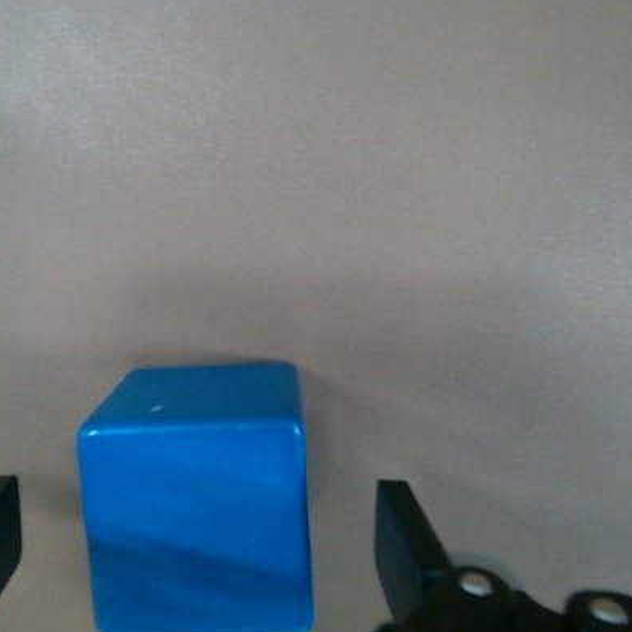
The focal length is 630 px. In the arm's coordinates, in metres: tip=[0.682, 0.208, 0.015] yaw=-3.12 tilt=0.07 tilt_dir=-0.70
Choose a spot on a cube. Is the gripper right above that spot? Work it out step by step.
Cube: pixel (194, 521)
Where the gripper would land: (204, 497)
Gap right in the image ≈ 0.002 m
Gap up in the image ≈ 0.011 m (as if seen from straight overhead; perspective puts the point's pixel below the landing spot)
Image right, in the arm's axes = (cos(yaw), sin(yaw)) = (cos(-3.12), sin(-3.12)) = (-1.000, -0.022)
Image up, in the arm's axes = (-sin(yaw), cos(yaw)) = (0.022, -1.000)
Move = gap right × image right + gap up × image up = 0.002 × (-1.000, -0.022) + 0.011 × (0.022, -1.000) = (-0.002, -0.011) m
Goal = tip + move = (0.682, 0.208) + (-0.002, -0.011) = (0.680, 0.197) m
Distance to move = √((-0.002)² + (-0.011)²) = 0.011 m
Lined up (within 0.02 m)? 0.011 < 0.02, so yes
